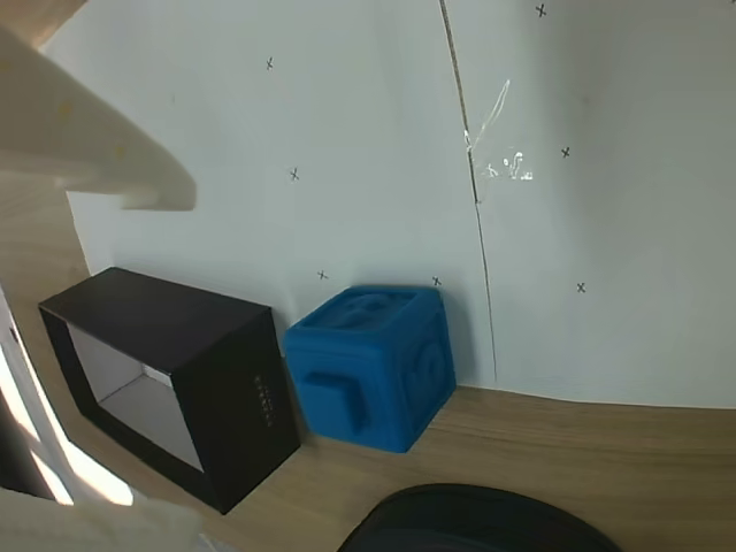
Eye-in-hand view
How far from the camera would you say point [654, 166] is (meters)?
0.120
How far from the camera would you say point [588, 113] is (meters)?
0.123
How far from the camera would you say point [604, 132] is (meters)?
0.123
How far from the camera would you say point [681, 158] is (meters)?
0.116
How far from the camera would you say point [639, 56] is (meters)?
0.110
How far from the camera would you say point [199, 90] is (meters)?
0.198
